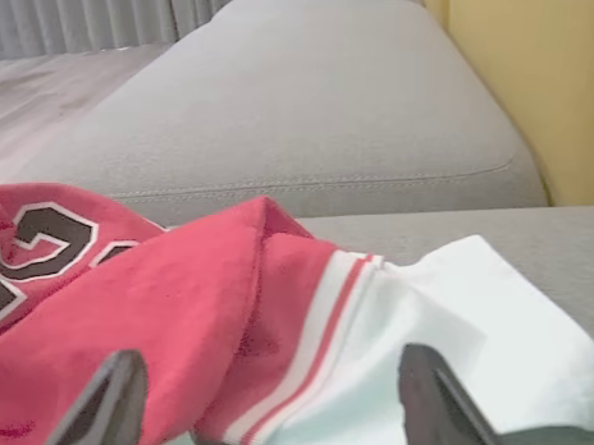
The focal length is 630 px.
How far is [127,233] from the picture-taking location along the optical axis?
0.27 metres

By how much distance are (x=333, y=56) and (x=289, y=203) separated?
38.7 cm

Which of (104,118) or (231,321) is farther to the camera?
(104,118)

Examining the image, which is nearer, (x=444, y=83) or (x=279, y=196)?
(x=279, y=196)

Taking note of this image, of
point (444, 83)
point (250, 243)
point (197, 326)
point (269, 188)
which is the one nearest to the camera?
point (197, 326)

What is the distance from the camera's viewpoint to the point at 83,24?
12.367 feet

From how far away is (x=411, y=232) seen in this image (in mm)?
373

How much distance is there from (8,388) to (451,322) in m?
0.16

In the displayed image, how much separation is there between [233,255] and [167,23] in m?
3.76

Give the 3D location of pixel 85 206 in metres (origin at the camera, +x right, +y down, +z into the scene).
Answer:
(-0.093, -0.007, 0.275)

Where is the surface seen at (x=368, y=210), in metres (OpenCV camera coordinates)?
(0.064, -0.010, 0.586)

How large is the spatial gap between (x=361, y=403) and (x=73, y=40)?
3.99m

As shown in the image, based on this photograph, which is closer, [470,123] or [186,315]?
[186,315]

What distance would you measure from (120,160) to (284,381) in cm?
46.9

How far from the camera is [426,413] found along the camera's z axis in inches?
3.46

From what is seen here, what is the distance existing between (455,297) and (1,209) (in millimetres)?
193

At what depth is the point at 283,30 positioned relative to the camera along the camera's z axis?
46.36 inches

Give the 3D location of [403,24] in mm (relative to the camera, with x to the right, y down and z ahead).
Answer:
(182, -336, 1161)

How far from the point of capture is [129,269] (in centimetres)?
23.7

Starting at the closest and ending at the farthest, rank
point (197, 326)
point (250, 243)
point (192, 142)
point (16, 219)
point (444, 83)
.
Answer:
1. point (197, 326)
2. point (250, 243)
3. point (16, 219)
4. point (192, 142)
5. point (444, 83)

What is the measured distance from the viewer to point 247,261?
23.3 centimetres

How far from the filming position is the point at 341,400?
21.2 cm

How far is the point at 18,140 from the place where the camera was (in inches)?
85.30
